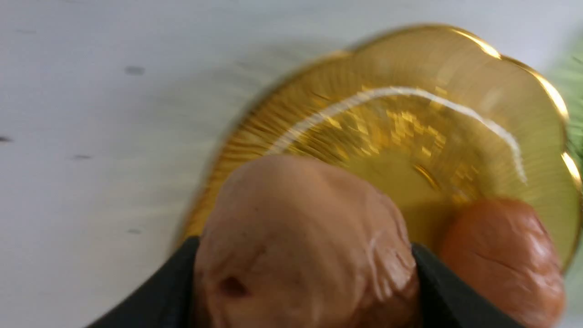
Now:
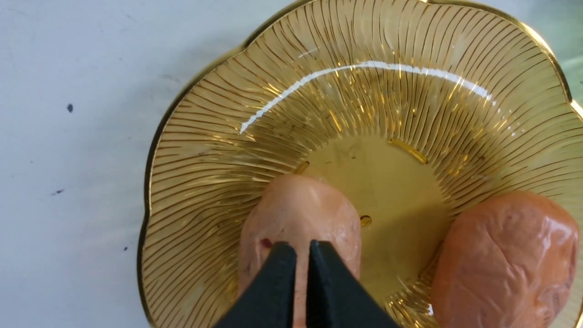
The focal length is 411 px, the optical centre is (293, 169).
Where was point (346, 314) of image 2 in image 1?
on the gripper
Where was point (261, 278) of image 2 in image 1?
on the gripper
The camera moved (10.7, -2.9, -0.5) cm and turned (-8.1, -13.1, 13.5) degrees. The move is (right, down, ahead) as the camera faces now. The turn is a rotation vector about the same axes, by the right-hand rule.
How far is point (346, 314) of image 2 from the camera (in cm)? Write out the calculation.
Match in image 1: it moves with the camera, so can't triangulate
Depth by eye ≈ 7.8 cm
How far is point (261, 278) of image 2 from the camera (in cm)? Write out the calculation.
Match in image 1: it moves with the camera, so can't triangulate
Depth by eye ≈ 9.2 cm
